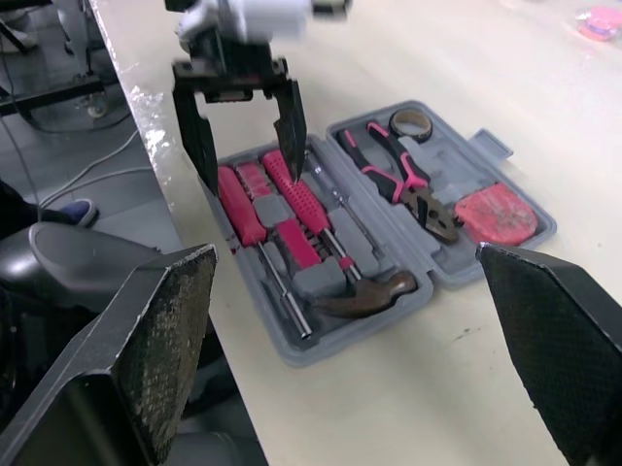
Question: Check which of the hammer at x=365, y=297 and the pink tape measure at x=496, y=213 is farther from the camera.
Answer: The pink tape measure.

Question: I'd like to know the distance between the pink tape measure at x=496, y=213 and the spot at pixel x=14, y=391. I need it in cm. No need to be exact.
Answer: My estimate is 38 centimeters.

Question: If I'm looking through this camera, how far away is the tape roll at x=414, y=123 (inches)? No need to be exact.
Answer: I'd estimate 15 inches.

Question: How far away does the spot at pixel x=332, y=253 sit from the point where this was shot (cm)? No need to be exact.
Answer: About 29 centimeters from the camera.

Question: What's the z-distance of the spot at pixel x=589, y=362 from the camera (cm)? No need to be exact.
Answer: Looks like 6 centimeters.

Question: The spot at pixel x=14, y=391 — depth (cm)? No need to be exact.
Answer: About 26 centimeters from the camera.

